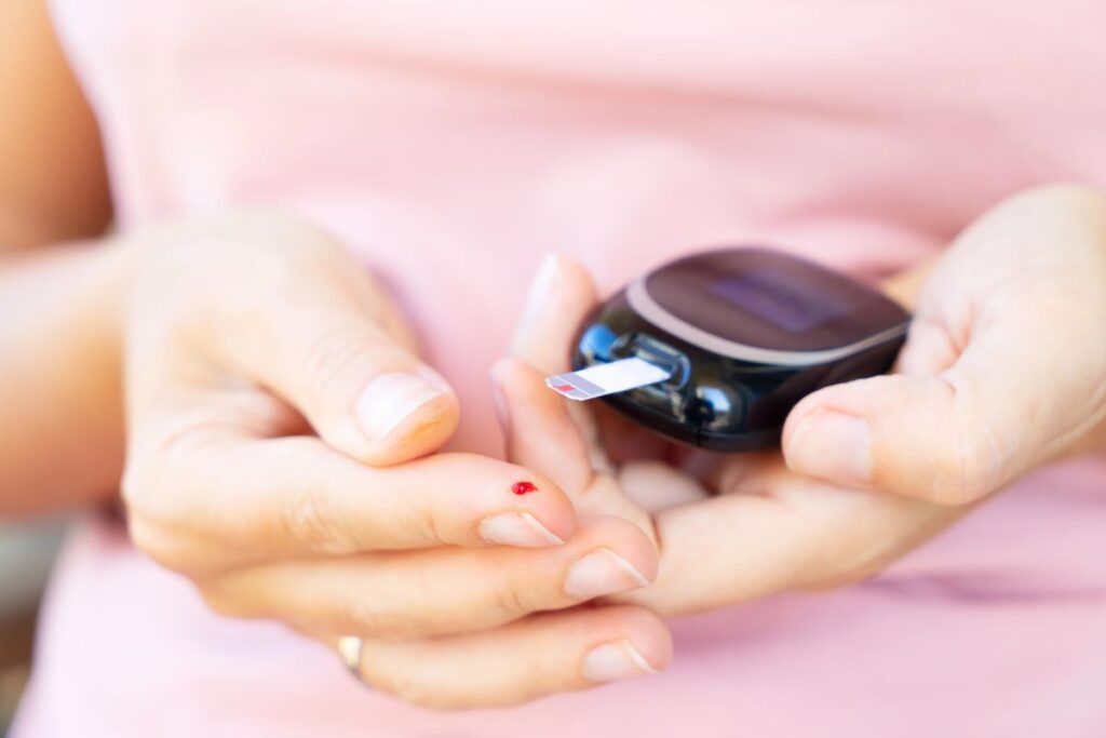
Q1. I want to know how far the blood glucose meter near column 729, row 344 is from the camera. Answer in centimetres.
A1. Approx. 26.4 cm.

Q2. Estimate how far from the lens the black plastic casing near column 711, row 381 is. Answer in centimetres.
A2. Approx. 25.5 cm.

